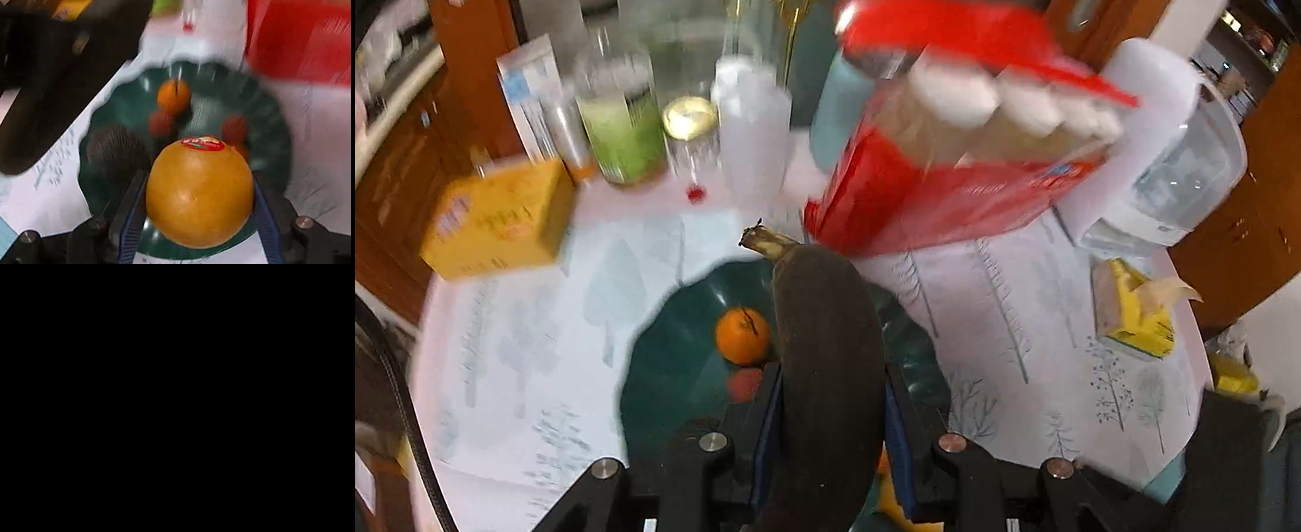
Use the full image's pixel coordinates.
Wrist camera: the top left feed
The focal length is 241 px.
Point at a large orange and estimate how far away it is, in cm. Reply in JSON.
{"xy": [200, 197], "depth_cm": 9.2}
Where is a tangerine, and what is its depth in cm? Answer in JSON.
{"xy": [174, 96], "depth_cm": 26.7}
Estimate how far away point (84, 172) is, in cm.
24.1
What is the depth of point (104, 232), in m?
0.07
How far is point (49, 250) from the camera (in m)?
0.06
